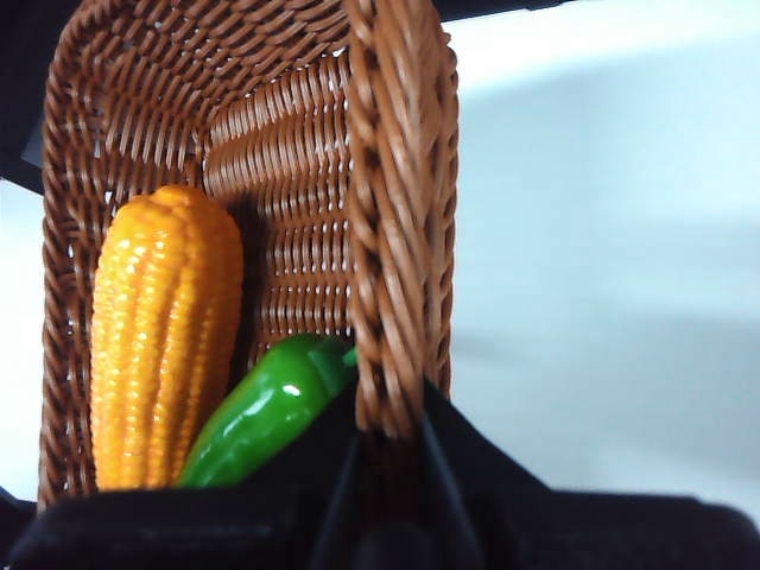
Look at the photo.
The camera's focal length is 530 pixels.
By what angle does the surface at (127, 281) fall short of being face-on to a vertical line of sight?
28°.
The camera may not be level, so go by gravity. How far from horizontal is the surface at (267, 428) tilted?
14°.
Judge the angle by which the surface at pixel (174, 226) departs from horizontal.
53°.
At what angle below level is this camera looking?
53°.
